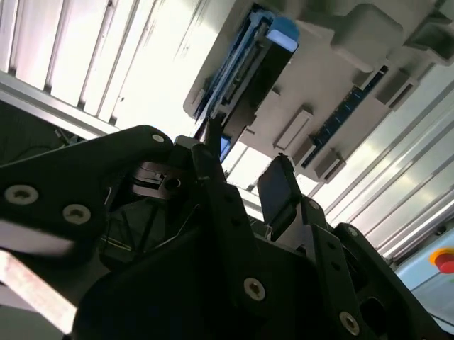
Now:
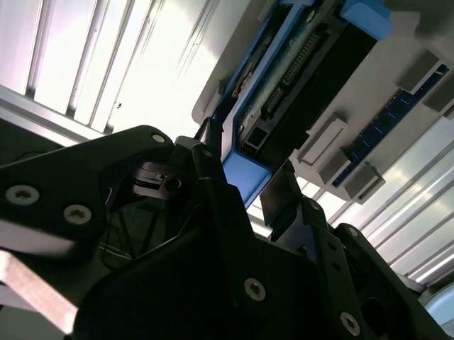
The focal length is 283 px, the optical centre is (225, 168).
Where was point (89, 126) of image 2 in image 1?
[97, 117]
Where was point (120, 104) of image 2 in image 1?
[122, 98]
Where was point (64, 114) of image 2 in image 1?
[75, 106]
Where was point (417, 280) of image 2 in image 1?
[385, 254]
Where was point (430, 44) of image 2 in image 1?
[337, 54]
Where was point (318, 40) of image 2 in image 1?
[256, 51]
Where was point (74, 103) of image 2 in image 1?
[84, 97]
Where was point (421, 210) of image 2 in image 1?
[383, 191]
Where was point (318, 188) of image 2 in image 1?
hidden
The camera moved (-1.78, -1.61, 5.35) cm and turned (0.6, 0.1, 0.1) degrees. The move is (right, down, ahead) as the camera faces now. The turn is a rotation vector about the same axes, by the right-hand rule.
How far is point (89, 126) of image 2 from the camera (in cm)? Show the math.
In image 1: (97, 117)
Lens distortion: small
Corrected for the turn = (97, 117) rotated by (-0.6, -0.1, -0.1) degrees = (97, 120)
Shift in x = 97 - 89 = 8 px, too small to triangulate
Depth by eye: about 29.0 cm
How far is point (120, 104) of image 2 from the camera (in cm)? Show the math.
In image 1: (122, 98)
Lens distortion: small
Corrected for the turn = (122, 98) rotated by (-0.6, -0.1, -0.1) degrees = (122, 101)
Shift in y = 101 - 104 = -3 px, too small to triangulate
Depth by eye: about 27.7 cm
